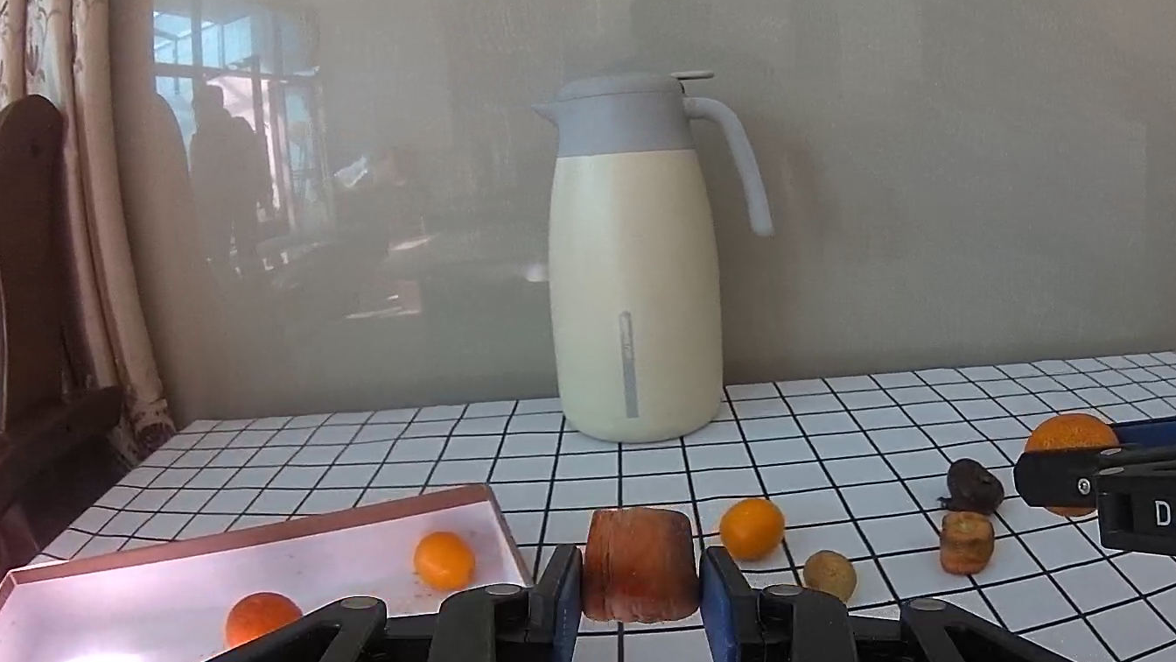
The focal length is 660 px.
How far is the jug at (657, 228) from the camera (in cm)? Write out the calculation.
Actual span ≈ 27.5 cm
Edge pixels: (645, 71), (675, 438)
Span in the image = √((675 − 645)² + (438 − 71)²) = 368 px
Depth = focal length × actual span ÷ span in the image = 660 × 27.5 ÷ 368 = 49.3 cm
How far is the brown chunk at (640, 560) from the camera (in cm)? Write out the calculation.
Actual span ≈ 2.7 cm
Edge pixels: (640, 506), (640, 622)
Span in the image = 622 − 506 = 116 px
Depth = focal length × actual span ÷ span in the image = 660 × 2.7 ÷ 116 = 15.4 cm
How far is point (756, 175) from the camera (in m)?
0.460
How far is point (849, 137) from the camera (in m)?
0.556
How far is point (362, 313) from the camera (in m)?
0.607
